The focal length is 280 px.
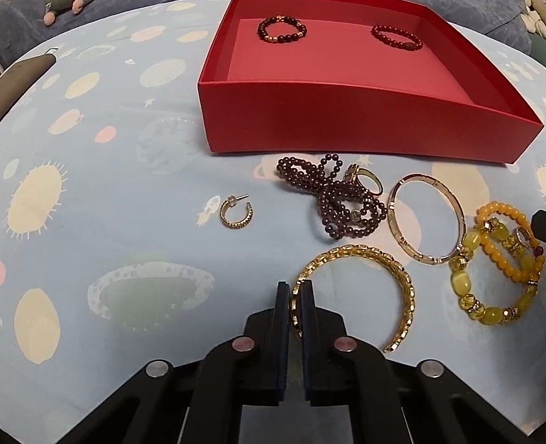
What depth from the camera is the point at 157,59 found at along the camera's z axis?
0.235m

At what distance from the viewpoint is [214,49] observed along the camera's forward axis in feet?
0.489

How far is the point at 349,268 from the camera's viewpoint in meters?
0.133

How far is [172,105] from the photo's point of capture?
194mm

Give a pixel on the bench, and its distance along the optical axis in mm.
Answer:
(111,203), 153 mm

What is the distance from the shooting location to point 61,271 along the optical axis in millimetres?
132

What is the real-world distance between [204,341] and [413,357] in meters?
0.099

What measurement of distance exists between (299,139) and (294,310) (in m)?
0.094

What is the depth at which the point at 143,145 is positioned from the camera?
0.573 ft

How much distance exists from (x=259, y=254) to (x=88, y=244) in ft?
0.338

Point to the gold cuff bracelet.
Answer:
(389, 281)

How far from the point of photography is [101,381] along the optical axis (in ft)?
0.345

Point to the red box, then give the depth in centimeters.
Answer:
[339, 121], 14.3 centimeters

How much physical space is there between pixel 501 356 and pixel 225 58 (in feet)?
0.908

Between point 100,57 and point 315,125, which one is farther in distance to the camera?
point 100,57

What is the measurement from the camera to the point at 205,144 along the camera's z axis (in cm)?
17.3

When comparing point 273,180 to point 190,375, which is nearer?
point 190,375

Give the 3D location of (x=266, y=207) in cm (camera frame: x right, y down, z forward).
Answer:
(-0.3, -0.8, 15.1)

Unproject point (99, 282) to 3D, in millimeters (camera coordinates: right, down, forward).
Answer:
(-96, 33, 131)
